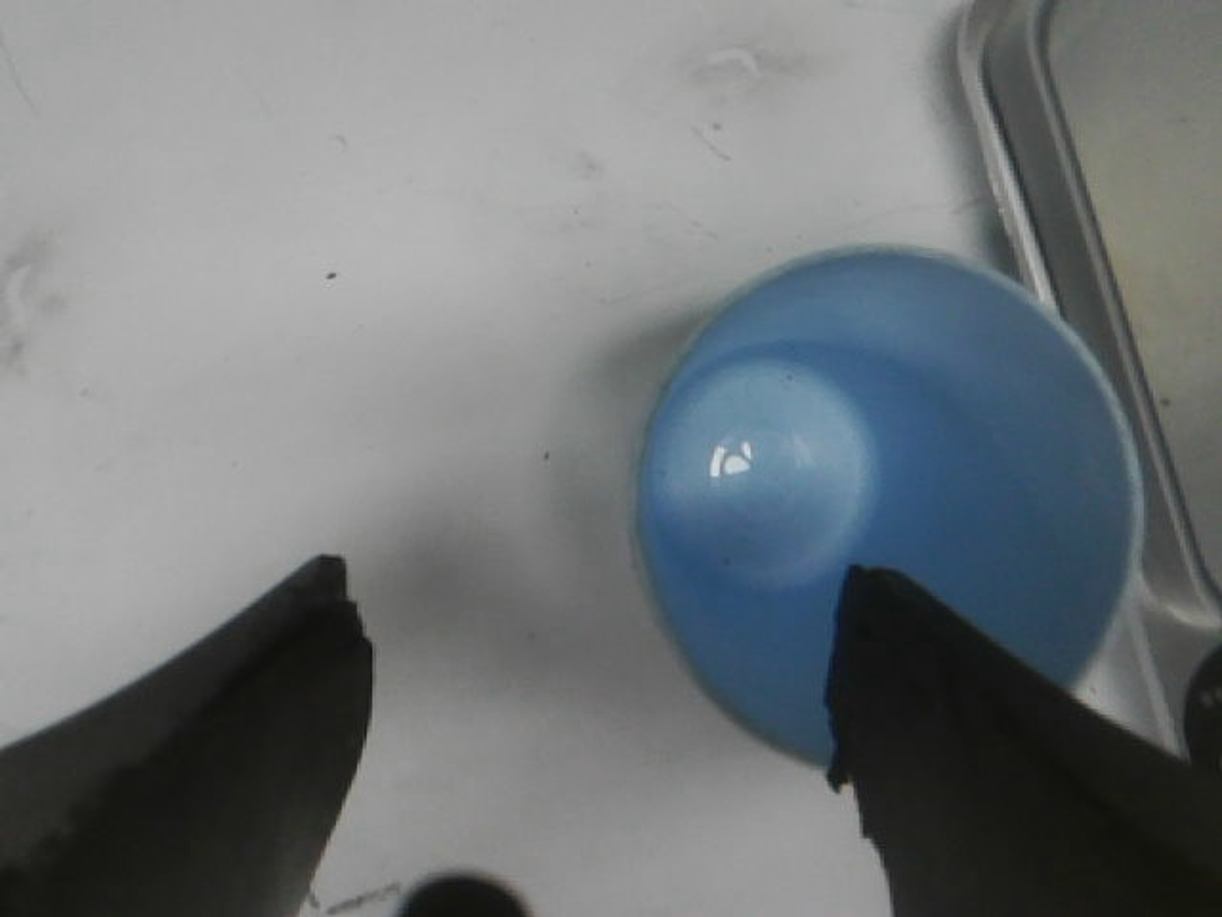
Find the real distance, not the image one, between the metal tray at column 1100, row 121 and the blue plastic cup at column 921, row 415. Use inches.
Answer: 2.7 inches
